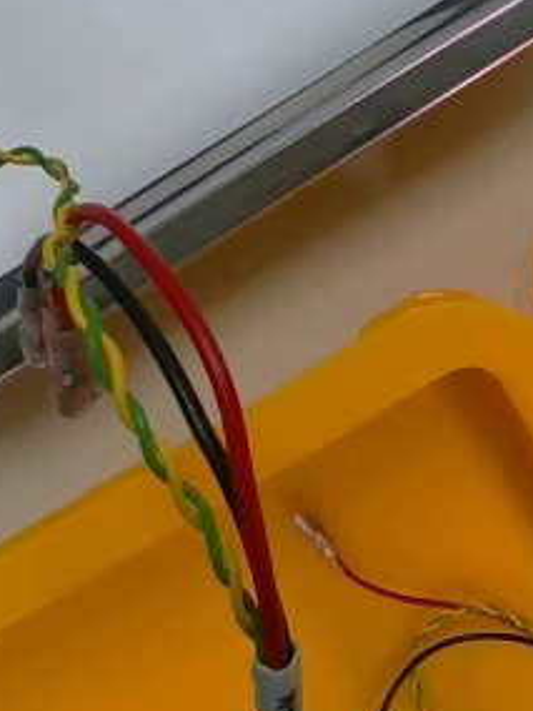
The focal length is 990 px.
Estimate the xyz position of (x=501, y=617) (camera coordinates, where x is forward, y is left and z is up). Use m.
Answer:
(0.287, -0.067, -0.075)

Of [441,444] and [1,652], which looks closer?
[441,444]

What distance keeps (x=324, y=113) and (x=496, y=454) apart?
10.7cm

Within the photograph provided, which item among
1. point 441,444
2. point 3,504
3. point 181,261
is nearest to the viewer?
point 181,261

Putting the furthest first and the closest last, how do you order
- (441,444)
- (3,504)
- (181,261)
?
(3,504)
(441,444)
(181,261)

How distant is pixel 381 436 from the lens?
282 millimetres

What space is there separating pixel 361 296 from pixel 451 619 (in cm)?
9.7

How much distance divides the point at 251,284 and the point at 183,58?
0.215 feet

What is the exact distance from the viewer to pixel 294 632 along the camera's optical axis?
296 millimetres

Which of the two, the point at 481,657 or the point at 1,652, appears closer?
the point at 481,657

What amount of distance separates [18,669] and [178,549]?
6.6 centimetres

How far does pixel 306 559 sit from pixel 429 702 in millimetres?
56

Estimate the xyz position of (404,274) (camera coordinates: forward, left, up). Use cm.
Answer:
(27.5, -3.8, 2.3)

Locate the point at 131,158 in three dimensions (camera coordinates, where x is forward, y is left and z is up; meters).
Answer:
(0.275, 0.038, 0.055)

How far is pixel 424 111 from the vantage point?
9.51 inches

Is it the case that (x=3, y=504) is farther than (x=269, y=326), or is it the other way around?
(x=3, y=504)

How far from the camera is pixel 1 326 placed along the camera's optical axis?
27.0 cm

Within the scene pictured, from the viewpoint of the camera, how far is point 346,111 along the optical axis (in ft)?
0.79

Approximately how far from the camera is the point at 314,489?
0.29 m

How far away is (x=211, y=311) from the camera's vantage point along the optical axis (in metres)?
0.28

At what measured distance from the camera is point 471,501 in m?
0.28

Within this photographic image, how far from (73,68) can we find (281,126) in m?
0.06

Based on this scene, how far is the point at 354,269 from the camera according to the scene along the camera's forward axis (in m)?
0.28
